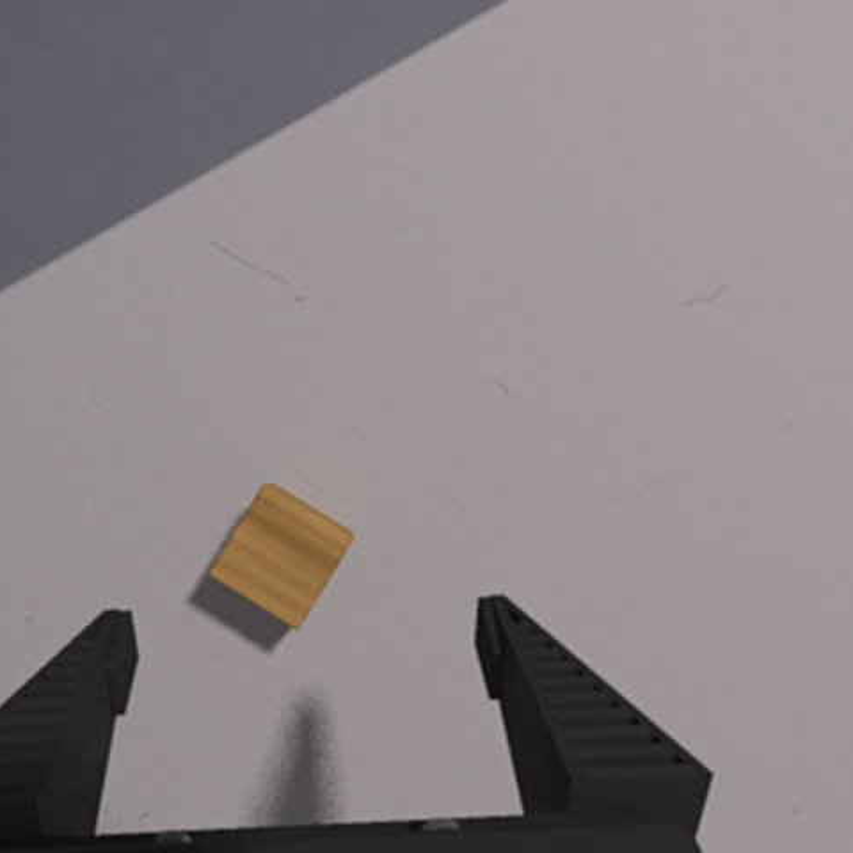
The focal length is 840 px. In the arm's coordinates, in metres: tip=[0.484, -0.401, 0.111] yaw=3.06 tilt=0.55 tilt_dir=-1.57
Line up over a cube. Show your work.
Cube: at (281, 555)
Spot straight below the gripper: (323, 579)
Offset right in the image ≈ -0.012 m
Offset up in the image ≈ 0.007 m
Image right, in the arm's axes = (cos(yaw), sin(yaw)) = (cos(3.06), sin(3.06)) = (-0.997, 0.082)
Image up, in the arm's axes = (-sin(yaw), cos(yaw)) = (-0.082, -0.997)
Move = offset right * image right + offset up * image up = -0.012 * (-0.997, 0.082) + 0.007 * (-0.082, -0.997) = (0.011, -0.008) m
New position = tip + move = (0.484, -0.401) + (0.011, -0.008) = (0.495, -0.409) m
Distance to move = sqrt(0.011^2 + (-0.008)^2) = 0.014 m
Lined up before the move (within 0.02 m)? 0.014 < 0.02, so yes
